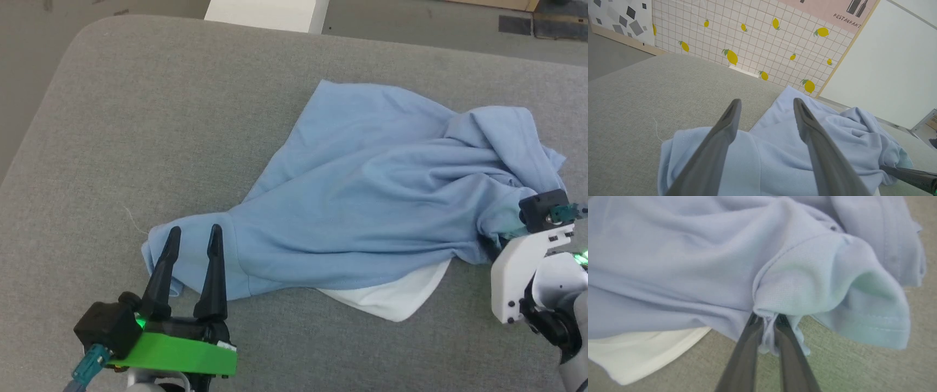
Operator: I need to know: is the point at (636,209) over 6.6 cm from the camera? Answer yes or no.
Robot: yes
Operator: I need to know: is the point at (612,285) over 26 cm from the camera? Answer yes or no.
Robot: no
Operator: I need to know: is the point at (697,308) over 30 cm from the camera? Answer yes or no.
Robot: no
